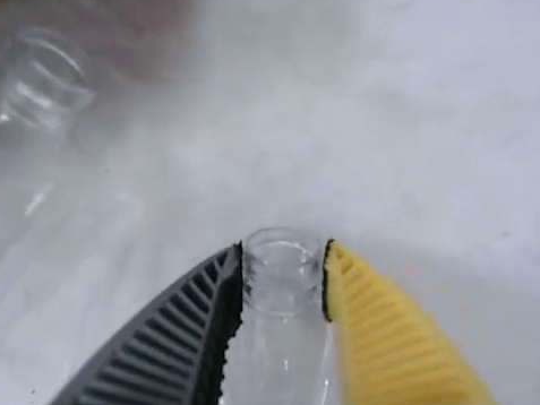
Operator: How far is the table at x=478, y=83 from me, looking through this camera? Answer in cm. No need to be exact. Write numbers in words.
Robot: Twelve centimetres.
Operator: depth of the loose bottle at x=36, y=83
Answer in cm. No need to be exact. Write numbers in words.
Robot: Thirteen centimetres.
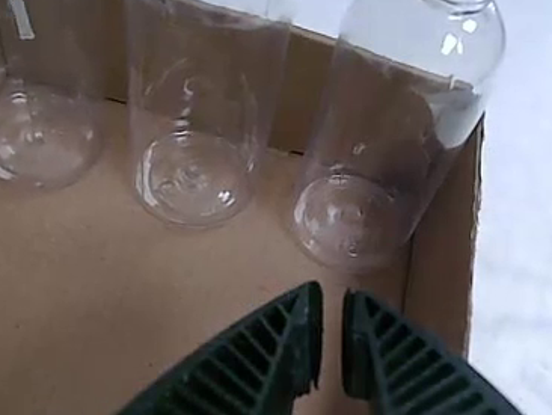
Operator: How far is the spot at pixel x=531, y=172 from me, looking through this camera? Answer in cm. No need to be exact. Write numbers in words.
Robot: Twenty-nine centimetres.
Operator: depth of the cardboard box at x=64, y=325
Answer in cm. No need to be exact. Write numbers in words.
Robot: Twenty-one centimetres.
